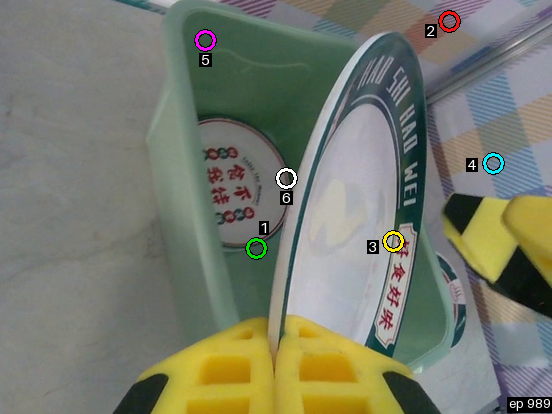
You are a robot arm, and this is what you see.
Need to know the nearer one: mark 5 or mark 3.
mark 3
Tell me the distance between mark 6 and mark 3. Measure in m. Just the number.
0.284
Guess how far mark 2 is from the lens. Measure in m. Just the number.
0.625
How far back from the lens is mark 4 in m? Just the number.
0.755
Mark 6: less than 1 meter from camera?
Yes
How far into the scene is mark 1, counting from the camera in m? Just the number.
0.466
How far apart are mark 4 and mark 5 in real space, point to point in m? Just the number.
0.715
